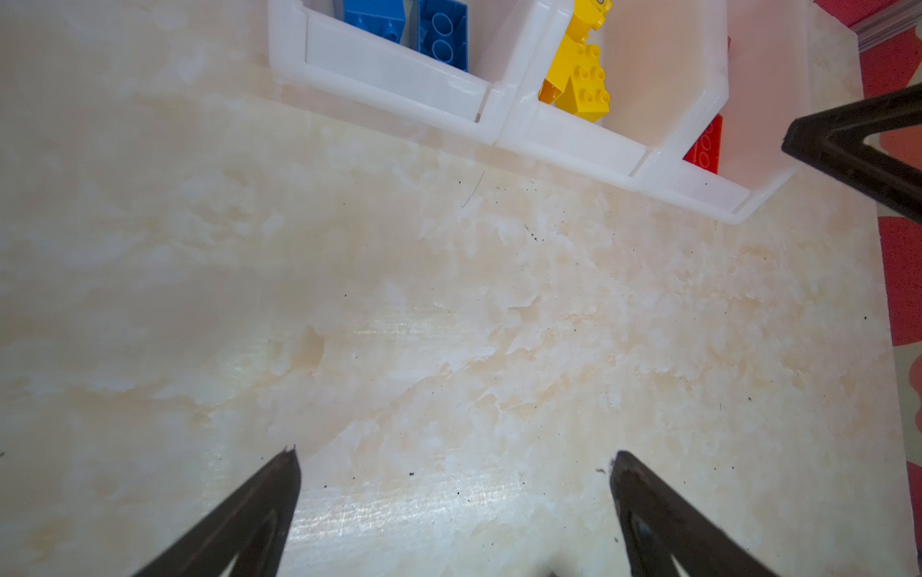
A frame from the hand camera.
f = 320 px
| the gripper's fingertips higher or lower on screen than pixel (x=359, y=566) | higher |
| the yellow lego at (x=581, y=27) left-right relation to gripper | right |
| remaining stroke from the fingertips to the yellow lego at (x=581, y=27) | 21.4 cm |
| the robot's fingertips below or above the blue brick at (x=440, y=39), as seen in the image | below |
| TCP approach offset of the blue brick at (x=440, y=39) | 16.9 cm |
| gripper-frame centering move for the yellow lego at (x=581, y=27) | 9.2 cm to the right, then 13.6 cm up |
